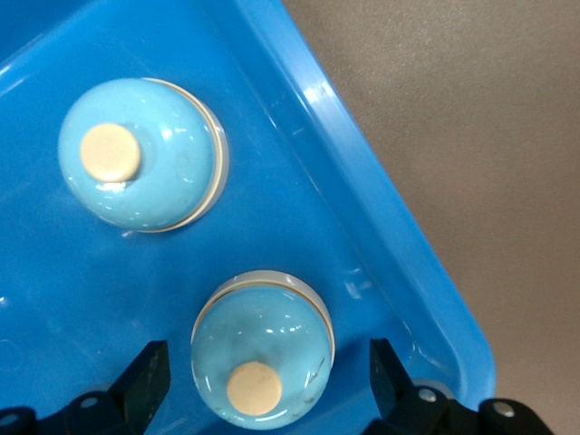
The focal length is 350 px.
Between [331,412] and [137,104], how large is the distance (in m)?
0.16

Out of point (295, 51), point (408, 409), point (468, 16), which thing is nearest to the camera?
point (408, 409)

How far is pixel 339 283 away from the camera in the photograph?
163 millimetres

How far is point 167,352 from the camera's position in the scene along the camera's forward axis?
149 mm

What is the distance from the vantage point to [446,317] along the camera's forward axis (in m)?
0.13

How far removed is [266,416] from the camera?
0.424 ft

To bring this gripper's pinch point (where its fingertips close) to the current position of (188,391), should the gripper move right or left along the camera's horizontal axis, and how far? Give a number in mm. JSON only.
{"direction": "left", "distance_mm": 41}

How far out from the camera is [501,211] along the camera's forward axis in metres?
0.16

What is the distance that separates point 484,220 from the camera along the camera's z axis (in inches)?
6.37

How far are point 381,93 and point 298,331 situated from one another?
0.353 feet

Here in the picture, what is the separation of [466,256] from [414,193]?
0.04 metres

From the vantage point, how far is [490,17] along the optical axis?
15.1 centimetres

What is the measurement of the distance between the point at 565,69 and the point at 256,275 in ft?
0.54

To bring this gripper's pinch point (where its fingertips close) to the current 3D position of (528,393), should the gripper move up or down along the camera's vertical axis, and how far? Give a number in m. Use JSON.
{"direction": "down", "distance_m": 0.027}

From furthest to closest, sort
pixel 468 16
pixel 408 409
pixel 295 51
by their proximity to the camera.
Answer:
pixel 468 16 > pixel 295 51 > pixel 408 409

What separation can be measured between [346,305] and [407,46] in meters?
0.12

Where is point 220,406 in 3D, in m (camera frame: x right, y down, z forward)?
(-0.027, 0.071, 0.131)

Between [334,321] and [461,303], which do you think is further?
[334,321]

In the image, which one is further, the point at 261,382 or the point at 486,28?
the point at 486,28

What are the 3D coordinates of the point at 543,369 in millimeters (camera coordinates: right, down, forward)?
(123, 74, 170)

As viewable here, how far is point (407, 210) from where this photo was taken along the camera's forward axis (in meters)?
0.13

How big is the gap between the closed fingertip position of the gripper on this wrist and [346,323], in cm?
3.8

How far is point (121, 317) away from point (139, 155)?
9.1 cm

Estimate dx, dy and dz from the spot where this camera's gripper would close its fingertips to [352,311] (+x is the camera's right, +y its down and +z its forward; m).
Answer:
(0.039, -0.016, 0.001)

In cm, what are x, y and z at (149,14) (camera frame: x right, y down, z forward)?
(-6.1, -8.8, 14.9)

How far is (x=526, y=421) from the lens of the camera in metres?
0.09
